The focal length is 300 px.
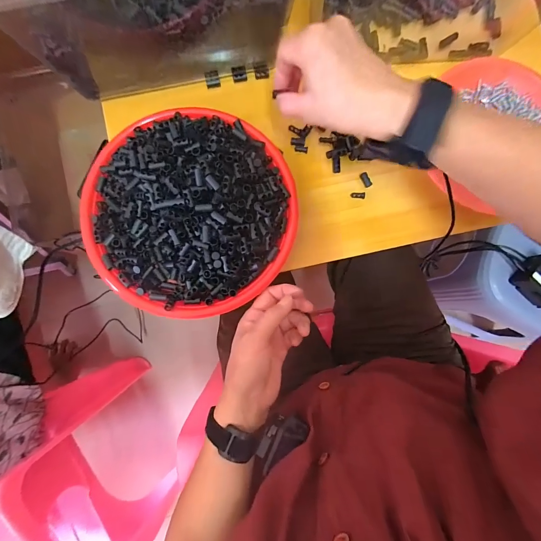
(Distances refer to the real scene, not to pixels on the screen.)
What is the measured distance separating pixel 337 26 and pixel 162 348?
82.4 centimetres

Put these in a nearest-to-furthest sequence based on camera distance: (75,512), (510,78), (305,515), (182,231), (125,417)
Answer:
(305,515), (182,231), (510,78), (75,512), (125,417)

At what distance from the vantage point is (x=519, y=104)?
37.5cm

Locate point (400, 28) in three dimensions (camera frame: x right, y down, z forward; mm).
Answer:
(166, -309, 378)

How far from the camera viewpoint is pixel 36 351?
2.044 feet

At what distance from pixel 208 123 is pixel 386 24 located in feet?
0.90

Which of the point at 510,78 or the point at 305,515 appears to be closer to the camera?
the point at 305,515

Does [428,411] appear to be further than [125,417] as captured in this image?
No

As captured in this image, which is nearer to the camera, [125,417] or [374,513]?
[374,513]

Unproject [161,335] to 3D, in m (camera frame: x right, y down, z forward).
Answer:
(-0.312, 0.187, 0.849)

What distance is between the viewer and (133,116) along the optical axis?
37.0 cm

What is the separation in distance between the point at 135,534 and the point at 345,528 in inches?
21.41

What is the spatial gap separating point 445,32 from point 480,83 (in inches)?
3.25

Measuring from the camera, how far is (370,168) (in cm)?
37.0

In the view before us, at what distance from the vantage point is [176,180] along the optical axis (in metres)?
0.32

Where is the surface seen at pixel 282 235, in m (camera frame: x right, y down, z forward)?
(0.014, -0.040, 0.340)

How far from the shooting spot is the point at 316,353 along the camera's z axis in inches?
19.86

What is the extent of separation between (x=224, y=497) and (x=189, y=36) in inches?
18.46

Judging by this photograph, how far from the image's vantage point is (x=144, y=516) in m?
0.57

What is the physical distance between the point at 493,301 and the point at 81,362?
941 millimetres

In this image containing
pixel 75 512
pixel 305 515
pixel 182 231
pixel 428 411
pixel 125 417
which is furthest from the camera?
pixel 125 417

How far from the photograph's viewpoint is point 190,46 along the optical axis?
321 millimetres

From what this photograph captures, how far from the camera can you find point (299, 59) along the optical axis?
24.6 centimetres
